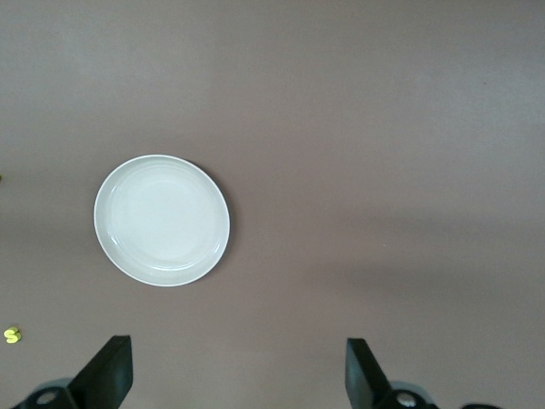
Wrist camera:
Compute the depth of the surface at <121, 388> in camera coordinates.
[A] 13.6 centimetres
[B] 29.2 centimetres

[A]

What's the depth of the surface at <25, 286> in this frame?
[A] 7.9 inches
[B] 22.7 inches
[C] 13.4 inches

[B]

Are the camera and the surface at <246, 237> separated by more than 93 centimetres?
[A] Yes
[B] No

[B]

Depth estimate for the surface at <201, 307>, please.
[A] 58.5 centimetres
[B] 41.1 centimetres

[A]

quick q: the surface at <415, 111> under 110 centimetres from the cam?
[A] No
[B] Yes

[B]

